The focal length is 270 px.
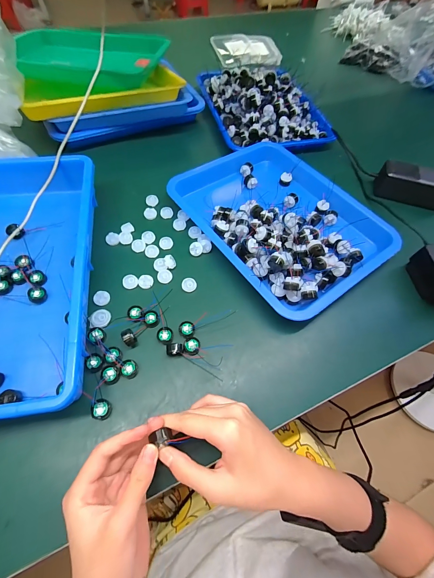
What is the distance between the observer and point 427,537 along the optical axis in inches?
10.72

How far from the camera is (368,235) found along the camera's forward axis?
0.46 meters

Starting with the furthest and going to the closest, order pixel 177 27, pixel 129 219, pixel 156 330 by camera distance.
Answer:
pixel 177 27, pixel 129 219, pixel 156 330

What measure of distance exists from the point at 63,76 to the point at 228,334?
58.3cm

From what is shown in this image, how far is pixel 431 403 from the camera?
101.9 centimetres

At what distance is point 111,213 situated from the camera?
0.45 metres

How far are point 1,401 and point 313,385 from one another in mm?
357

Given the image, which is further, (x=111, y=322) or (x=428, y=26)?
(x=428, y=26)

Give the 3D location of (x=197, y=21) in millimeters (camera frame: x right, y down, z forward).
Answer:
(-86, -1191, 1194)

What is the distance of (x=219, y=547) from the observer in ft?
1.11

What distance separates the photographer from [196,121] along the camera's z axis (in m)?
0.64

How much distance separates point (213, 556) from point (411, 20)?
135.1 centimetres

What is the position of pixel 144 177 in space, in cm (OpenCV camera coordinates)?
(-14.1, -21.8, 52.1)

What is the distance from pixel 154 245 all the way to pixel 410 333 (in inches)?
15.75

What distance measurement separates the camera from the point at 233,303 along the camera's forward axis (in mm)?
375

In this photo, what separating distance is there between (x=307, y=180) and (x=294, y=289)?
25.5cm

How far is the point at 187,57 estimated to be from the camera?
126.7cm

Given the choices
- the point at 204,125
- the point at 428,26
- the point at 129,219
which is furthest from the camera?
the point at 428,26

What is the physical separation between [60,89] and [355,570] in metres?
0.90

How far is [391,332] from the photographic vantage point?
38.8 cm

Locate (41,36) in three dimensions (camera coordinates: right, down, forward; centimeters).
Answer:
(-41.5, -59.9, 63.5)

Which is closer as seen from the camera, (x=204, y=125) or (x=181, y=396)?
(x=181, y=396)

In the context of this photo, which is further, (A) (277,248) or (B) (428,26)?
(B) (428,26)
